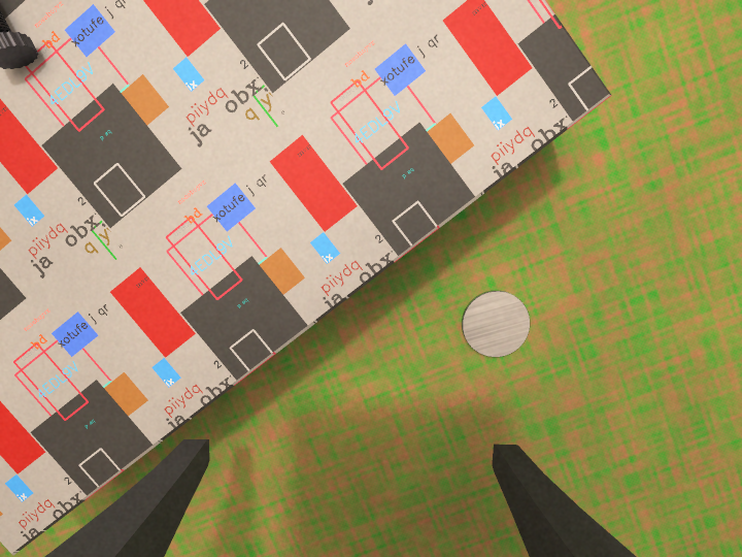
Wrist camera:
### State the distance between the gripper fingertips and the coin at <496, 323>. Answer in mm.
66 mm

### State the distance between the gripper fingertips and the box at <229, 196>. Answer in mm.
71 mm

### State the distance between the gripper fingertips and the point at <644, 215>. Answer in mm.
118 mm

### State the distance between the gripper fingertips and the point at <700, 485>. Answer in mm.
130 mm

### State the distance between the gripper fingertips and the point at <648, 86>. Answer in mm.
142 mm

